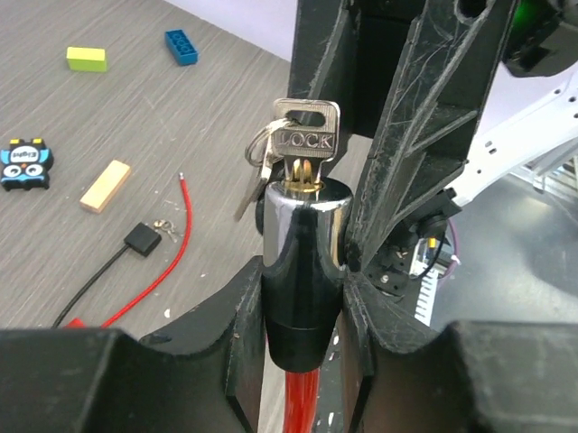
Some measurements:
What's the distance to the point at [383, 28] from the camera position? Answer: About 140 mm
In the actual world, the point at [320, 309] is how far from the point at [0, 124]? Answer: About 605 mm
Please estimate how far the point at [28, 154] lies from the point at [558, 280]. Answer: About 816 mm
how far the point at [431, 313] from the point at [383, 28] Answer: About 488 mm
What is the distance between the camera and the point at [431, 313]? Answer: About 547 mm
